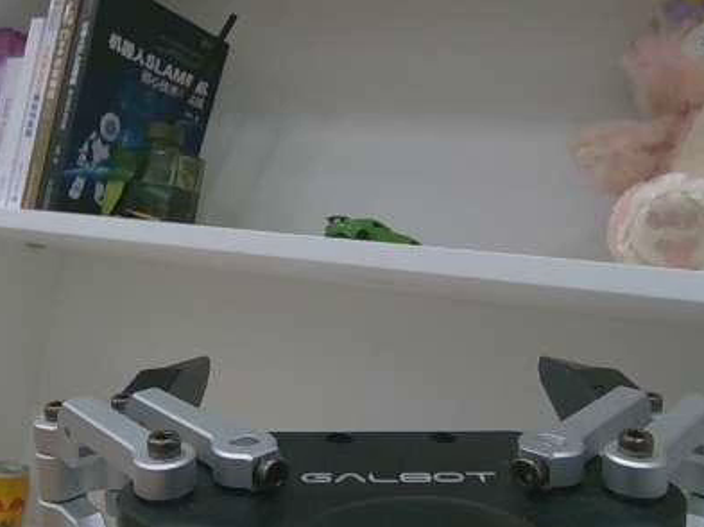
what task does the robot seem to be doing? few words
Probably reaching for something on the shelf
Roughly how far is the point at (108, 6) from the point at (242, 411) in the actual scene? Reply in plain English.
I get 44.3 cm.
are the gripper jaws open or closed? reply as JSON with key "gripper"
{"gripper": "open"}
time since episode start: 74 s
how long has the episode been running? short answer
74 s
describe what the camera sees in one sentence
A robot gripper marked GALBOT is in front of a white shelf holding some books, a greenish glass bottle, a small green toy car and a pink plush toy.
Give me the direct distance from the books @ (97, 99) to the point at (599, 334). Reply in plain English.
I get 53.1 cm.
